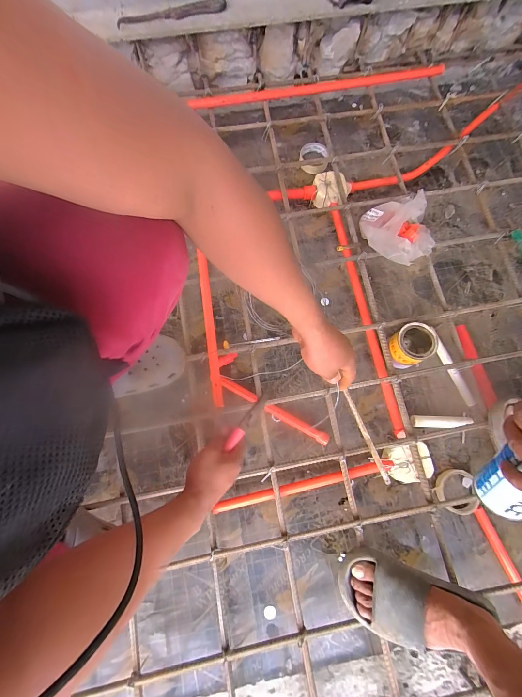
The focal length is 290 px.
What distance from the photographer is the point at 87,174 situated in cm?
20.3

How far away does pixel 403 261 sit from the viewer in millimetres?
696

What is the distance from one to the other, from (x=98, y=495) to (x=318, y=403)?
0.54 metres

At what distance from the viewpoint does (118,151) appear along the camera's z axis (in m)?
0.20

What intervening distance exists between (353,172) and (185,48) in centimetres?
58.9

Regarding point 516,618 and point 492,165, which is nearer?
point 516,618

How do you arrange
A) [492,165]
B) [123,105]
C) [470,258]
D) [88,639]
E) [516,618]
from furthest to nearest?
[492,165]
[470,258]
[516,618]
[88,639]
[123,105]

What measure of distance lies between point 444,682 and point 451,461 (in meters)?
0.43

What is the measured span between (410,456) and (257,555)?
1.310 ft

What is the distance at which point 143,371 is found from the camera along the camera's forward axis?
598 millimetres

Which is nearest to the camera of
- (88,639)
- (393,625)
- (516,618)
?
(88,639)

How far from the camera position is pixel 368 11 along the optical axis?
2.554 ft

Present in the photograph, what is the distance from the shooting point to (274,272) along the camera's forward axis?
34.6cm

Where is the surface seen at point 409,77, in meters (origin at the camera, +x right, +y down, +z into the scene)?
(0.453, -0.827, 0.888)

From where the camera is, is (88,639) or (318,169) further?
(318,169)

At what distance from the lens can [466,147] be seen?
864mm

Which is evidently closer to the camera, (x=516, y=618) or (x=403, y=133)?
(x=516, y=618)

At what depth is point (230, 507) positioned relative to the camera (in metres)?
0.62

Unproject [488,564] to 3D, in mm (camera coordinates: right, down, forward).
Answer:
(501, 475, 639)

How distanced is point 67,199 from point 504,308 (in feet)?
3.13

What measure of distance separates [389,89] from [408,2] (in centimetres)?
21.7

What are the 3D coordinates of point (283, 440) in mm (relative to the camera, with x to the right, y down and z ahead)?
(53, 217, 687)

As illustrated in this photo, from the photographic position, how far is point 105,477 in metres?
0.66
